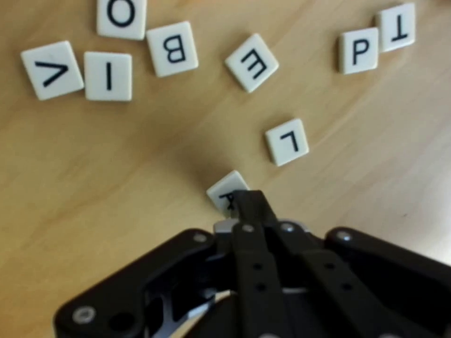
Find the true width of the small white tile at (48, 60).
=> Roughly 1.9 cm.
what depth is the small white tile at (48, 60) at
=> Roughly 13.2 cm.
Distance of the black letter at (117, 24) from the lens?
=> Roughly 13.4 cm.
